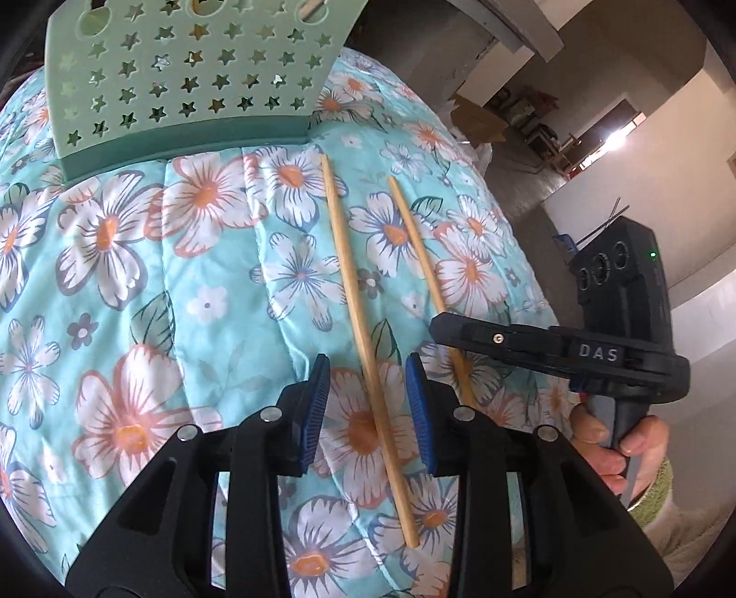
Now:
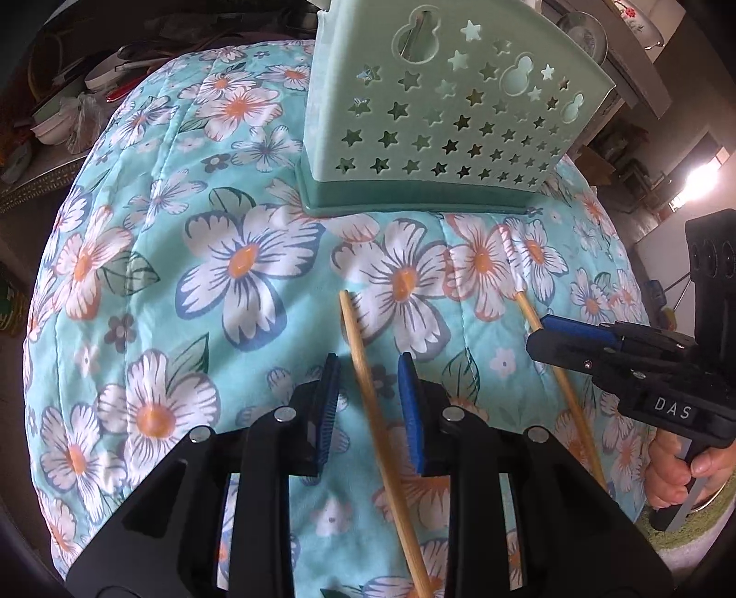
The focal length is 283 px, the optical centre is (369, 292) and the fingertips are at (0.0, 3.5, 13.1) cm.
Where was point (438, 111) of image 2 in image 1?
[130, 62]
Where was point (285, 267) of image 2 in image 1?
[28, 237]
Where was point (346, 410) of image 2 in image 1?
[58, 361]
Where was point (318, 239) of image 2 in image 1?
[50, 208]
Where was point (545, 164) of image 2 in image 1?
[307, 79]
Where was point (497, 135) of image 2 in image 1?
[212, 61]
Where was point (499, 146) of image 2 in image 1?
[219, 71]
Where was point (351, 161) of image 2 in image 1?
[76, 133]
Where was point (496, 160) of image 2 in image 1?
[224, 87]
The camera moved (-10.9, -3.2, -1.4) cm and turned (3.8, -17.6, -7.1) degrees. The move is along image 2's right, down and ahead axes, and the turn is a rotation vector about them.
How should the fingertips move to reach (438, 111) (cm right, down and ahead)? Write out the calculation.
Match in image 1: (130, 62)
Lens distortion: too large to triangulate
Estimated depth ~ 11.2 cm
Right of the camera ~ 3.3 cm
Down from the camera ~ -8.7 cm
From the fingertips = (right, down, depth) - fingertips = (3.3, -8.7, 11.2) - (0.0, 3.5, 13.1) = (3.3, -12.2, -1.9) cm
Would closing now pinch that exact spot? no
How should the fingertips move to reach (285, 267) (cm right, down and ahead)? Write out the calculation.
Match in image 1: (28, 237)
Lens distortion: too large to triangulate
Estimated depth ~ 12.6 cm
Right of the camera ~ -3.9 cm
Down from the camera ~ -1.2 cm
From the fingertips = (right, down, depth) - fingertips = (-3.9, -1.2, 12.6) - (0.0, 3.5, 13.1) = (-3.9, -4.7, -0.5) cm
Would closing now pinch that exact spot? no
